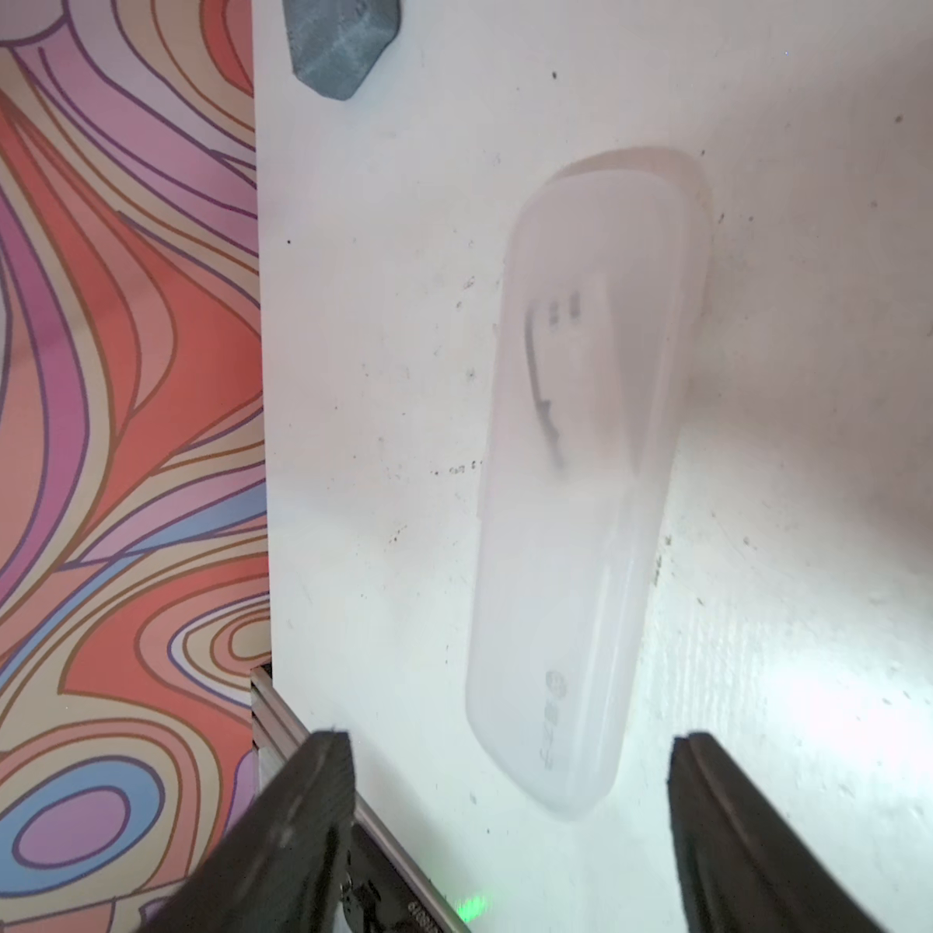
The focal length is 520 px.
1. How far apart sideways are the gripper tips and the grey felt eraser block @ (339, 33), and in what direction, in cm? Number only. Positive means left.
+9.2
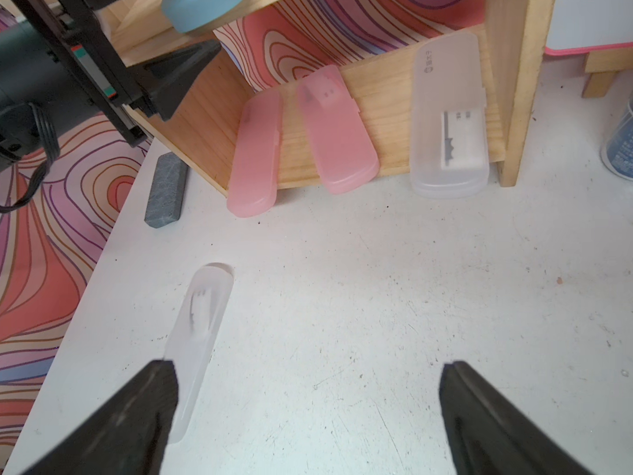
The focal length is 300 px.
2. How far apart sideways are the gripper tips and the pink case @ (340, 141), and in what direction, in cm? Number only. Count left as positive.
-3.3
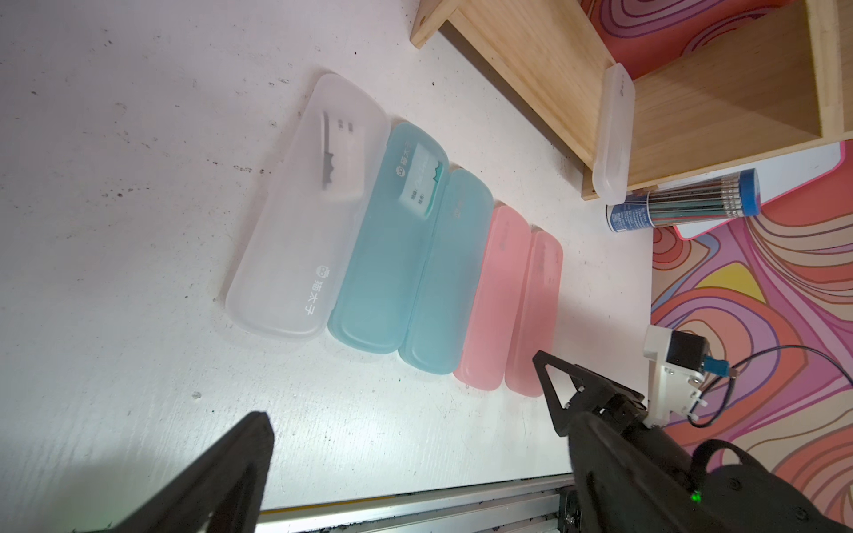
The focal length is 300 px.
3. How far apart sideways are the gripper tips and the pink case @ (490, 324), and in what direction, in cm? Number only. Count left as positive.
-7.7
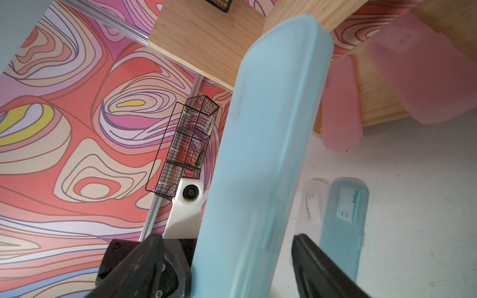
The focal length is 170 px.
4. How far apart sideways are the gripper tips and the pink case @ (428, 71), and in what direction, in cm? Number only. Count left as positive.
-29.7
